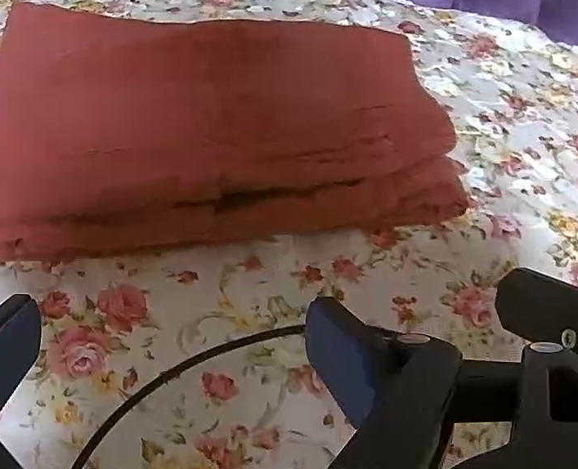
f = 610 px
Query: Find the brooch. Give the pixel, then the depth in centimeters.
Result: No brooch visible
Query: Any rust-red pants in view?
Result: Yes
